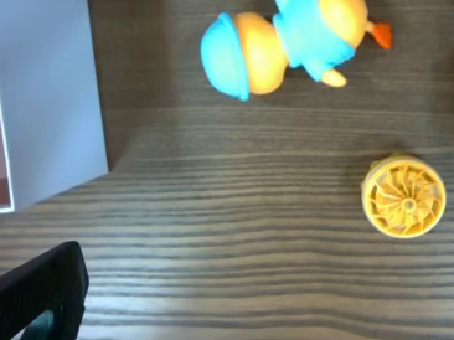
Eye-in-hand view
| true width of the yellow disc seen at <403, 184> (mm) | 51 |
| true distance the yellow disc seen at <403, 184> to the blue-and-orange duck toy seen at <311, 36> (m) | 0.106 |
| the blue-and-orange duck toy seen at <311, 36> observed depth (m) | 0.229 |
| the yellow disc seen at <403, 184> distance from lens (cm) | 24.7 |
